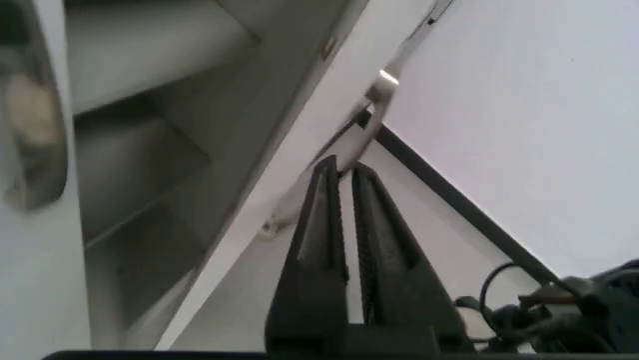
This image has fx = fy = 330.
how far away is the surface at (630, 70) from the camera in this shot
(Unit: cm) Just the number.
61.9

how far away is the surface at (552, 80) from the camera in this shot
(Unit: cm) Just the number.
68.3

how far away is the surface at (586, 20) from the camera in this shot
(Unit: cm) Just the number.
61.6

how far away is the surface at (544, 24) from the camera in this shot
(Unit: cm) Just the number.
64.6

